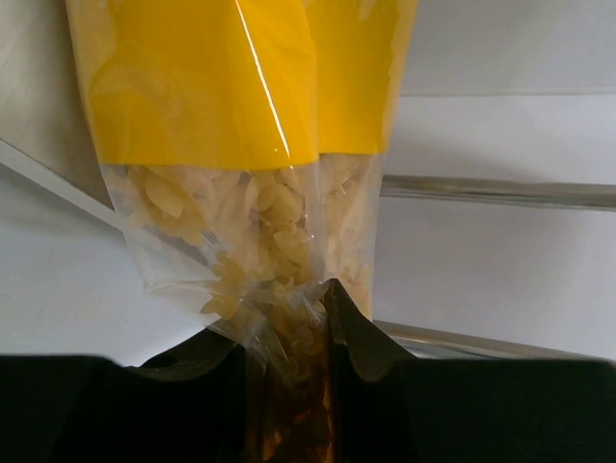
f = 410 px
### What's the distance to the surface at (428,295) from the camera position?
46.5 cm

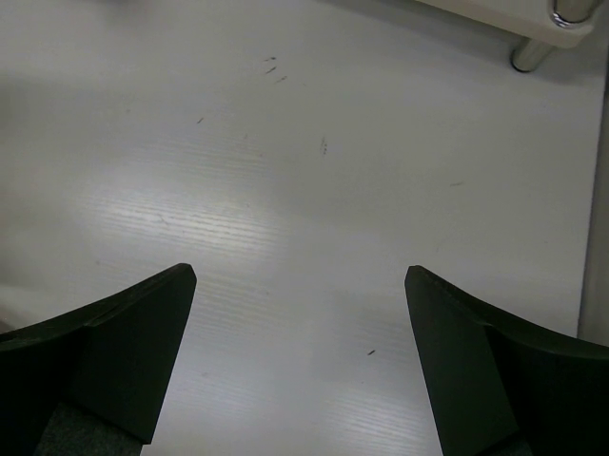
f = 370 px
### What's the distance to the surface at (554,274) from the camera position?
30.9 cm

